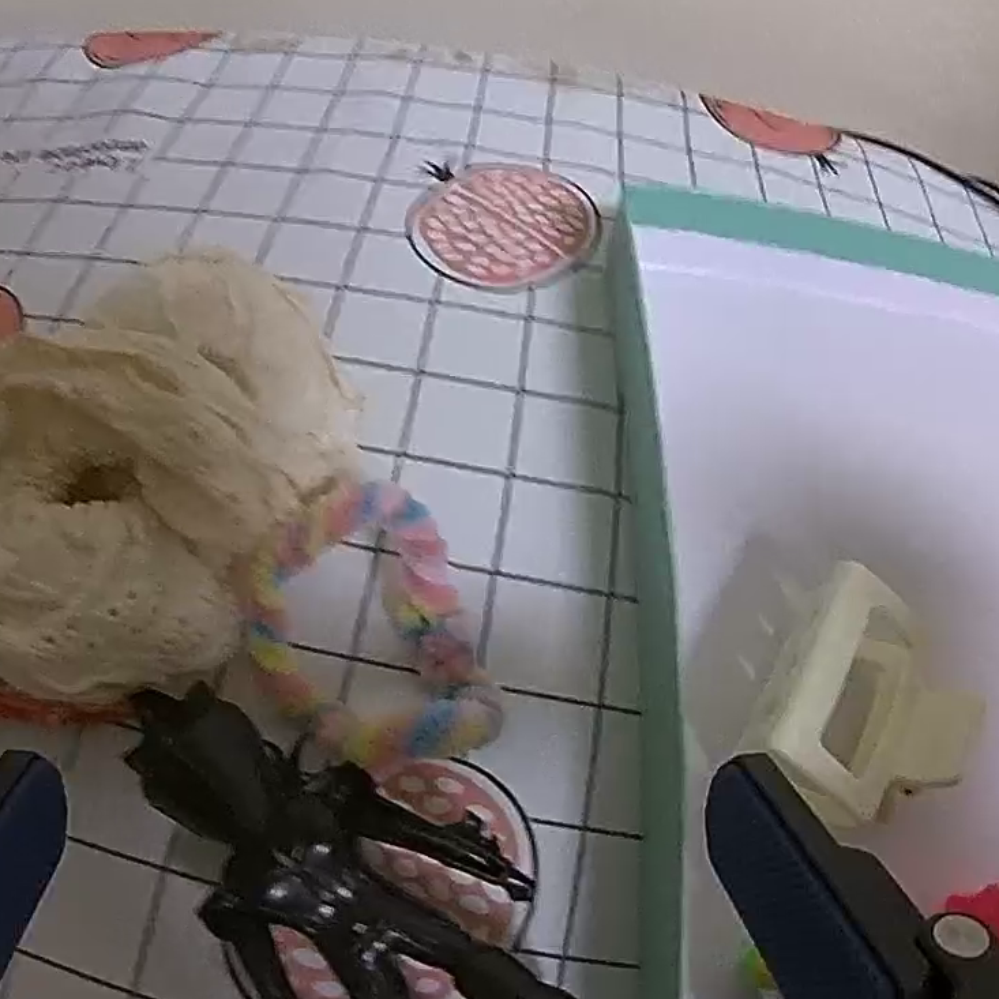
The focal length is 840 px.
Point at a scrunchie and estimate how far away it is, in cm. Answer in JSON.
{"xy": [464, 716], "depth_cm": 15.5}
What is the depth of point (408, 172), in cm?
28.5
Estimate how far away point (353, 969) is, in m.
0.141
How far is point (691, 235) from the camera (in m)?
0.245
